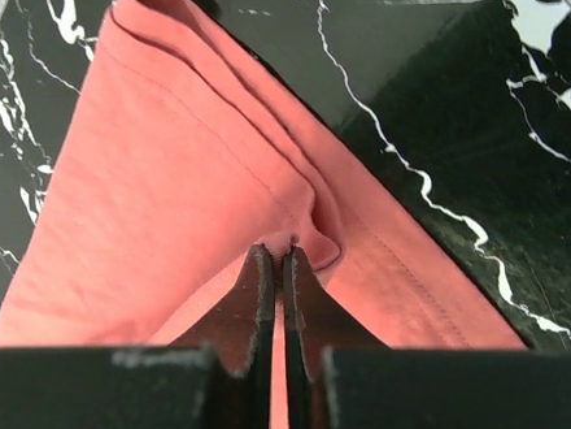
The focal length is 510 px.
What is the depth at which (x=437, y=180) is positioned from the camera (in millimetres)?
167

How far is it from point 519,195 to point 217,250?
124 millimetres

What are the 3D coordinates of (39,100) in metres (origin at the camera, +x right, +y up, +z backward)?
(-0.134, 0.062, -0.273)

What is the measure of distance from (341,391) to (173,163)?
19.6 centimetres

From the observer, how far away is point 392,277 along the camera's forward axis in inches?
7.21

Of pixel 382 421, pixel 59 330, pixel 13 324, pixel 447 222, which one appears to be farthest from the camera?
pixel 13 324

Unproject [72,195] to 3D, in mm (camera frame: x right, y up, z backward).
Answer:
(-111, 10, -264)

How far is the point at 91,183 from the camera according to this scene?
253 mm

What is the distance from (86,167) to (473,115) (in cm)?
18.4

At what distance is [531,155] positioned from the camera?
14.9 centimetres

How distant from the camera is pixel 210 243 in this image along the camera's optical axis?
0.223m

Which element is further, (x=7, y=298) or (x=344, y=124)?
(x=7, y=298)

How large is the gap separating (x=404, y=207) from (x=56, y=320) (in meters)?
0.228

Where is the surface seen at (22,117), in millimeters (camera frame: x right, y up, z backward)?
(-150, 55, -286)

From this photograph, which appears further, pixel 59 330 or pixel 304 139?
pixel 59 330

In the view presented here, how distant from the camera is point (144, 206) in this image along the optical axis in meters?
0.237

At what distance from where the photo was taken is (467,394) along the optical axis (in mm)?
33

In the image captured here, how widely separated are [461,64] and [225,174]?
0.099 metres

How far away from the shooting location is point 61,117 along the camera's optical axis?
26.7cm

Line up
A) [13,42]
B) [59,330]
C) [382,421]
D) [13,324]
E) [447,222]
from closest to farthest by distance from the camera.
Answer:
[382,421] → [447,222] → [13,42] → [59,330] → [13,324]

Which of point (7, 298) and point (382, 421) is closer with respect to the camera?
point (382, 421)

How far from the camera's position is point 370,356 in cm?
3.4

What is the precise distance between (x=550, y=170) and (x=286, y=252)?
0.082 meters
